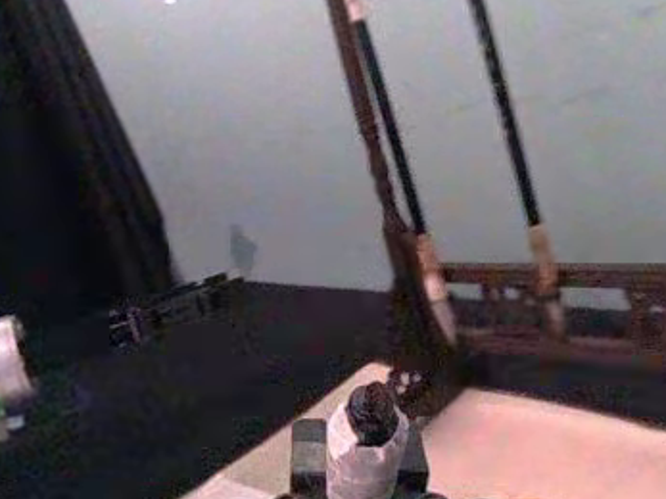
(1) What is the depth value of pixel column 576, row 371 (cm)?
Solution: 51.6 cm
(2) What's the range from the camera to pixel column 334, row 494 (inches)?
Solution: 5.6 in
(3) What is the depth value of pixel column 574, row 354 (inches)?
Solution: 17.0 in
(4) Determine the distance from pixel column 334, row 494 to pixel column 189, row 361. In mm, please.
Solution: 673 mm
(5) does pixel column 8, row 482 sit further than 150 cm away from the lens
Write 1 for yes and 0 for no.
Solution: 0
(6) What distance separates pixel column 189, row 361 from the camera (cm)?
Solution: 79.5 cm
